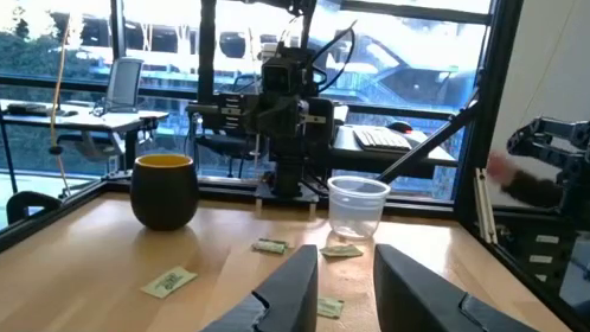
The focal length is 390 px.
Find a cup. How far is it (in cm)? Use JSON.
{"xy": [164, 176], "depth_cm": 57.0}
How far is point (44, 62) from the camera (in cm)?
311.1
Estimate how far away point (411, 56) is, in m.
3.253
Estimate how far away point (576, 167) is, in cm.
75.3
